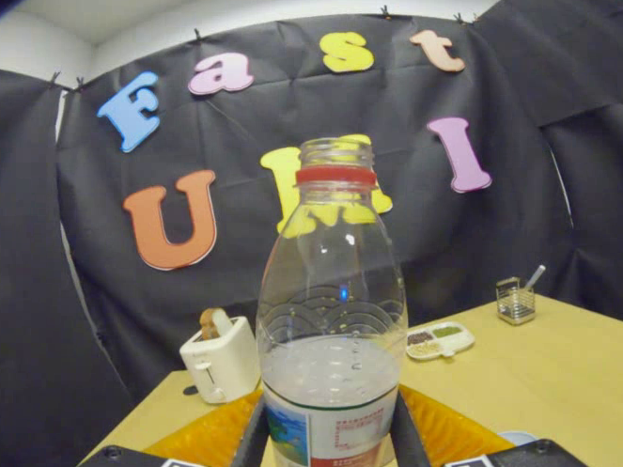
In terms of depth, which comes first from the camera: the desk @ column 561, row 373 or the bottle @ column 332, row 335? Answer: bottle
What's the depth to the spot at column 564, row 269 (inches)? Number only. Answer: 35.6
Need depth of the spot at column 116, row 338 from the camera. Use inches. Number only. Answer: 32.5
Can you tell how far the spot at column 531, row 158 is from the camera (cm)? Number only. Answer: 93.6
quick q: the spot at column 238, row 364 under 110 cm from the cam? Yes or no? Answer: Yes
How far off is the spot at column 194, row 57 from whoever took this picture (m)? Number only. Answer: 0.956
